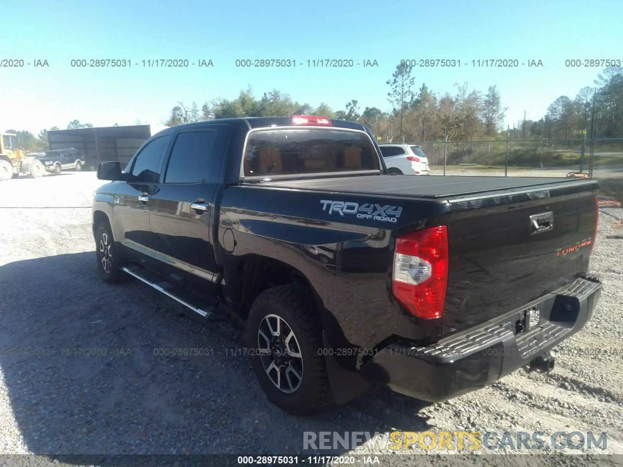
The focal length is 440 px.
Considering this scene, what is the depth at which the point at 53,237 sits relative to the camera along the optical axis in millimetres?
9398

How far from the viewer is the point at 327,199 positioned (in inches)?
99.8

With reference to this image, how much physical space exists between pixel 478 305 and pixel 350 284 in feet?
2.24

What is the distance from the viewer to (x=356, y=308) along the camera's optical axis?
2342 mm

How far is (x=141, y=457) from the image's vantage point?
8.66ft

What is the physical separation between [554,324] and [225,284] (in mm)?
2318

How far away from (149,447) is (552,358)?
2.58m

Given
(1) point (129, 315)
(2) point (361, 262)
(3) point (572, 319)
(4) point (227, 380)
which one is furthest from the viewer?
(1) point (129, 315)

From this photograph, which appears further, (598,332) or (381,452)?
(598,332)

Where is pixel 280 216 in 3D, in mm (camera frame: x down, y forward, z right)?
(-107, 2816, -197)

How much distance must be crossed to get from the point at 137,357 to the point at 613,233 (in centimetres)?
821

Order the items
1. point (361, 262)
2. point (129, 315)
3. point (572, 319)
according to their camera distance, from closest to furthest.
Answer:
point (361, 262) < point (572, 319) < point (129, 315)

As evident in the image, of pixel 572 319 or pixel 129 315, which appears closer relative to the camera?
pixel 572 319

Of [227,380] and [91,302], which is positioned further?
[91,302]

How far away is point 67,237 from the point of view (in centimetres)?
939

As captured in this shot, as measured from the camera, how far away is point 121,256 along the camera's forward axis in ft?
18.0

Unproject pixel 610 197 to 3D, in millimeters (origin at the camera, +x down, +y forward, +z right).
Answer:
(-1001, 12336, 8338)

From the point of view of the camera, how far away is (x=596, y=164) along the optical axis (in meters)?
22.5

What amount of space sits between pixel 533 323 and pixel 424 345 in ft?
3.14

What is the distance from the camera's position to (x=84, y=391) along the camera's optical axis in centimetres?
337

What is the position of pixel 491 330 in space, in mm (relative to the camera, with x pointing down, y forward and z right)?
(521, 2363, 962)

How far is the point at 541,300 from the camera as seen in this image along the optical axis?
2.72 metres

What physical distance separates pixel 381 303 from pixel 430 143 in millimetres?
23600
